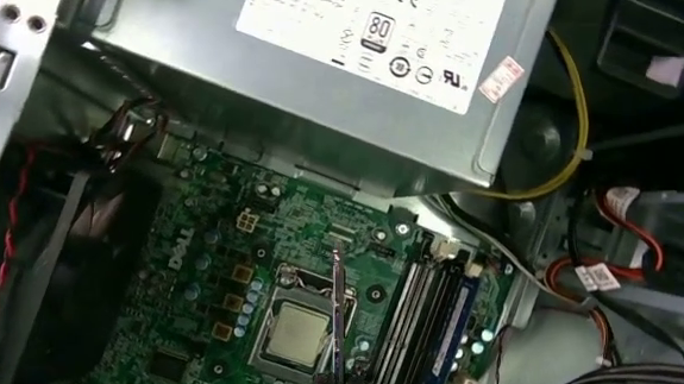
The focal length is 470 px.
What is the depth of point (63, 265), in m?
0.159
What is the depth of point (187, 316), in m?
0.285
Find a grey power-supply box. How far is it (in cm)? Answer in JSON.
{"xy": [380, 38], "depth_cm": 15.0}
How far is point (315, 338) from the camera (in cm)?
28.4
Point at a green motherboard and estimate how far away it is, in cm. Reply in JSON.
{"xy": [221, 338], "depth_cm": 27.9}
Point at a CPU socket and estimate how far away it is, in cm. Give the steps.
Pixel: (293, 345)
Edges: (282, 380), (312, 291)
Size in pixels = √((312 - 282)² + (380 - 291)²) = 94 px
Real size ≈ 5.7 cm
Distance = focal length × real size / size in pixels = 470 × 5.7 / 94 = 28.5 cm
